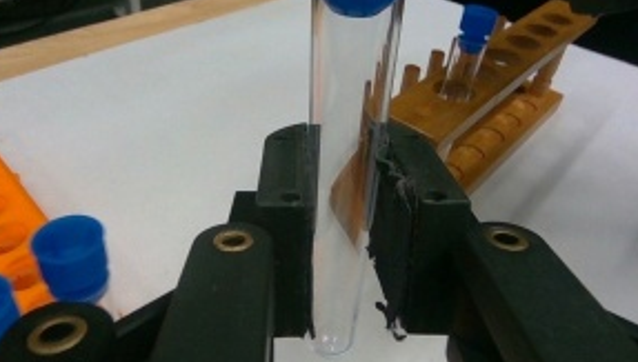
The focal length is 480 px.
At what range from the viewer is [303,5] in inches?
21.12

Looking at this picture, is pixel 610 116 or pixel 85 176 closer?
pixel 85 176

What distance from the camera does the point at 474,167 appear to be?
1.050ft

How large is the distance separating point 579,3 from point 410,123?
86mm

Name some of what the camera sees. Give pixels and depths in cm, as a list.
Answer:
- wooden rack (492, 92): 25.2 cm

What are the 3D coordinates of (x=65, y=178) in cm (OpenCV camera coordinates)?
(-15.7, -0.1, 29.2)

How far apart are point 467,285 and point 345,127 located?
0.029 m

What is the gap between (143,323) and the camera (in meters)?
0.069

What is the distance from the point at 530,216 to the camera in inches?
12.30

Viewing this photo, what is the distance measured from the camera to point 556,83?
0.452 m

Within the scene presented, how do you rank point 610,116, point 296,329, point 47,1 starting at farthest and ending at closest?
point 47,1
point 610,116
point 296,329

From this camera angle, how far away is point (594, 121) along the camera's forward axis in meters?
0.407

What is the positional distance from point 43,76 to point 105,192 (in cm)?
15.7

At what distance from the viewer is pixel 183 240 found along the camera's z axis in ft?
0.873

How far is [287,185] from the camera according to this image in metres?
0.081

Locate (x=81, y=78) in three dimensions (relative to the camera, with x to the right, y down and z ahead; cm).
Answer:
(-19.3, -8.3, 37.6)

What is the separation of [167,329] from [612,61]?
56.5 cm

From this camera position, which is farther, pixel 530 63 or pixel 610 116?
pixel 610 116
